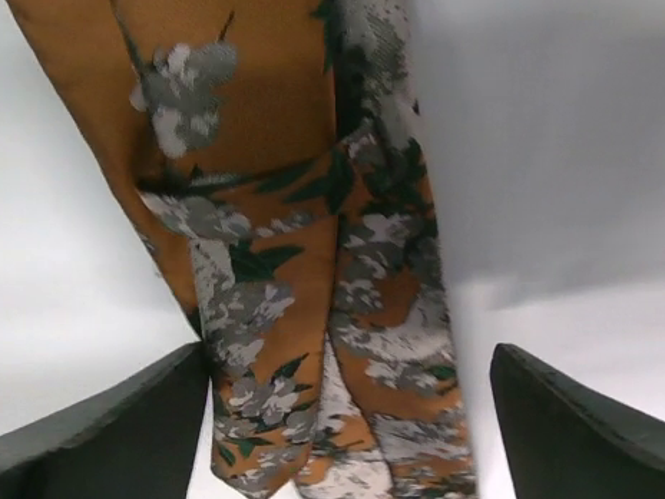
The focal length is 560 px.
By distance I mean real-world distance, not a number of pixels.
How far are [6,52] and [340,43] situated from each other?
6.6 centimetres

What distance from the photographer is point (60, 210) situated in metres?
0.14

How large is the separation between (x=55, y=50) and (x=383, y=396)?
11.1cm

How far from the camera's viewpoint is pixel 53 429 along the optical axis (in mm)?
87

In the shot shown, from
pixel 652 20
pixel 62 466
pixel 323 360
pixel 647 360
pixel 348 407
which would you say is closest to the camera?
pixel 62 466

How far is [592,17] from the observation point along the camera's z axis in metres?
0.11

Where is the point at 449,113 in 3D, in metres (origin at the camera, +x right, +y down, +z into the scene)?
(0.025, -0.029, 0.123)

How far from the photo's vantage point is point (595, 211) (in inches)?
5.62

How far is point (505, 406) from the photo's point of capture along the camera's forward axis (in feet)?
0.43

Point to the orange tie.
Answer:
(248, 112)

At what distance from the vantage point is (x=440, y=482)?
0.21 metres

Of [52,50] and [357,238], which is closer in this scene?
[52,50]

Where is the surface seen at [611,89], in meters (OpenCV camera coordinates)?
(0.059, -0.034, 0.120)

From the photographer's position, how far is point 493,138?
5.01 inches

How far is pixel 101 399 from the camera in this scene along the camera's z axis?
101mm

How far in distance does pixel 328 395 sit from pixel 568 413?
0.08m

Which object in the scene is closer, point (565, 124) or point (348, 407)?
point (565, 124)

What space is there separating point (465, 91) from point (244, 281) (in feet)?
0.20
